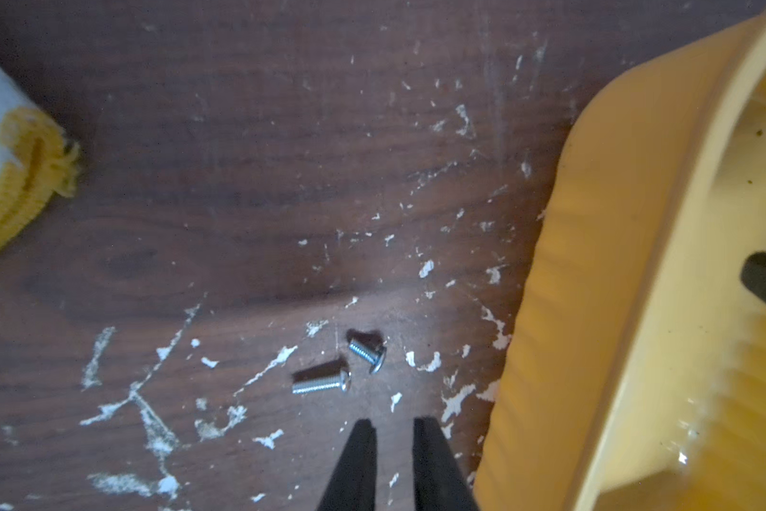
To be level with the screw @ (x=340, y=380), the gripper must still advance 3.7 centimetres.
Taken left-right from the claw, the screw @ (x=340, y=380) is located 2.1 centimetres left.
